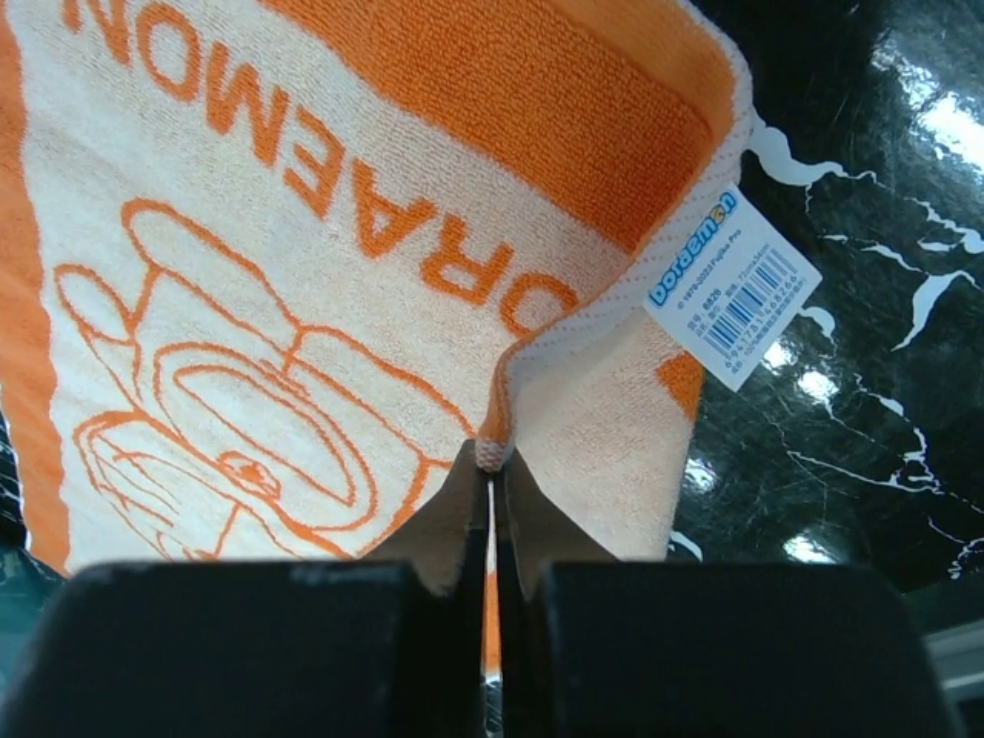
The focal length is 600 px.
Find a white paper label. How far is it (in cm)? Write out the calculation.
Position in the image: (732, 305)
Edges: (686, 350), (776, 231)
Apparent size = √((776 − 686)² + (350 − 231)²) = 149 px
Actual size ≈ 3.8 cm
Distance = focal length × actual size / apparent size = 600 × 3.8 / 149 = 15.3 cm
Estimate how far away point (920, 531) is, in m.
0.18
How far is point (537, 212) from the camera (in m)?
0.16
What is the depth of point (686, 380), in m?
0.17
